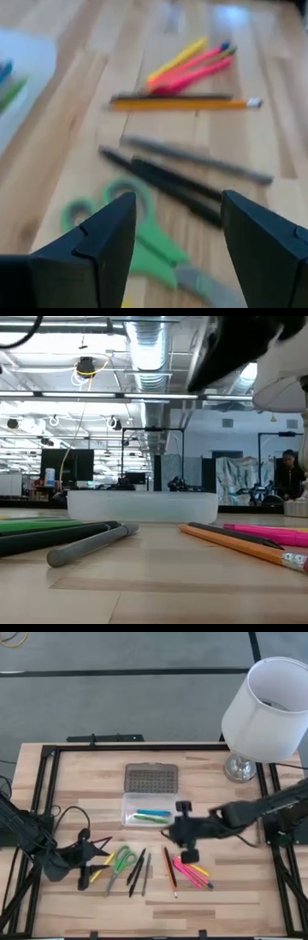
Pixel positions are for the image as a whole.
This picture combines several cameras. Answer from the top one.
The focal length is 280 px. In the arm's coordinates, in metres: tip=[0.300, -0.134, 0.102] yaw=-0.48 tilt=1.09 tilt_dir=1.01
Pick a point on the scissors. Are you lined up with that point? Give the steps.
Scissors: pixel (150, 234)
Spot straight below the gripper: (145, 292)
Gap right in the picture: about 0.002 m
Gap up in the picture: about 0.039 m
Picture right, in the arm's axes = (cos(yaw), sin(yaw)) = (cos(-0.48), sin(-0.48)) = (0.887, -0.462)
Picture up, in the arm's axes = (-sin(yaw), cos(yaw)) = (0.462, 0.887)
Move = gap right * picture right + gap up * picture up = 0.002 * (0.887, -0.462) + 0.039 * (0.462, 0.887) = (0.020, 0.034) m
New position = tip + move = (0.300, -0.134) + (0.020, 0.034) = (0.320, -0.100) m
Distance to move = sqrt(0.020^2 + 0.034^2) = 0.039 m
Lined up (within 0.02 m)? 0.039 >= 0.02, so no
